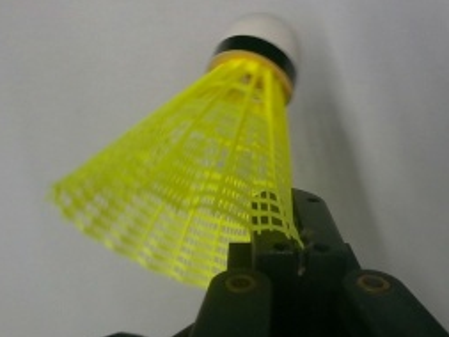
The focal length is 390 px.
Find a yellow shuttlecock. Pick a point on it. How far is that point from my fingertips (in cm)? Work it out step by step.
Where the fingertips would meet: at (276, 224), depth ≈ 11.2 cm
Yellow shuttlecock: at (181, 188), depth ≈ 8.5 cm
Ahead = object depth − fingertip depth = 8.5 − 11.2 = -2.7 cm
Right of the fingertips ≈ -2.3 cm
Down from the fingertips ≈ -0.9 cm
Total distance = √(ahead² + right² + down²) = √((-2.7)² + (-2.3)² + (-0.9)²) = 3.7 cm
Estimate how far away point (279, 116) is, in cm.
8.5
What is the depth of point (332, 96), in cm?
15.9
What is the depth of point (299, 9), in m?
0.16
